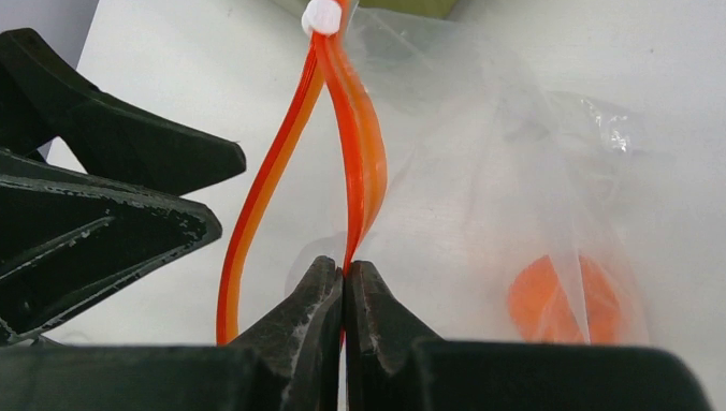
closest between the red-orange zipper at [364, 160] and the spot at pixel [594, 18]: The red-orange zipper at [364, 160]
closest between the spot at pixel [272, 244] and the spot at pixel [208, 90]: The spot at pixel [272, 244]
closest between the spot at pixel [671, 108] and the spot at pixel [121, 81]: The spot at pixel [671, 108]
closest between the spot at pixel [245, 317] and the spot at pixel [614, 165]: The spot at pixel [614, 165]
